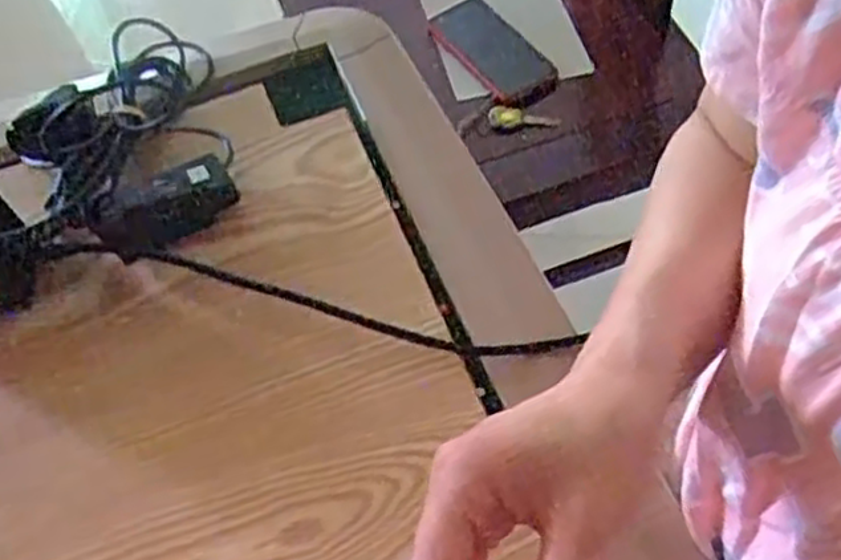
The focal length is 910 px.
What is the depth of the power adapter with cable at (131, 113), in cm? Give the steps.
Opposite edges: (127, 19), (127, 251)
Real size ≈ 13.9 cm
Size in pixels = 251 − 19 = 232 px
Depth = focal length × real size ÷ size in pixels = 910 × 13.9 ÷ 232 = 54.5 cm
